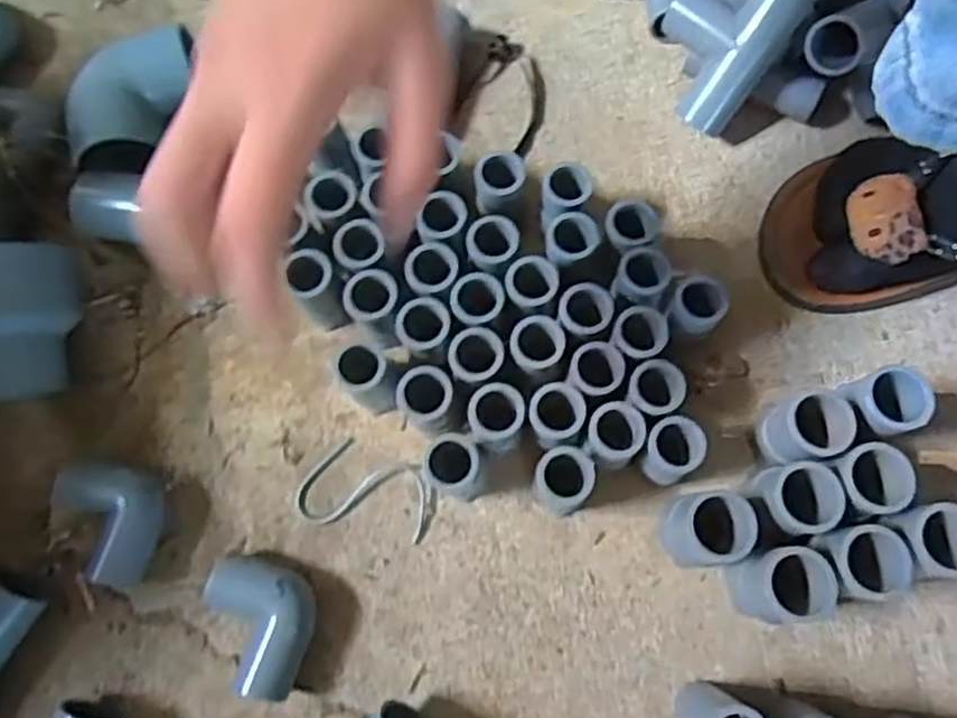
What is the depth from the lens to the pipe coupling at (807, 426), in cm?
39.1
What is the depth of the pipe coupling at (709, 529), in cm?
37.4
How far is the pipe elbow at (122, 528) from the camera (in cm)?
38.9
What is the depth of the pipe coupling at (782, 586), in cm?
36.5
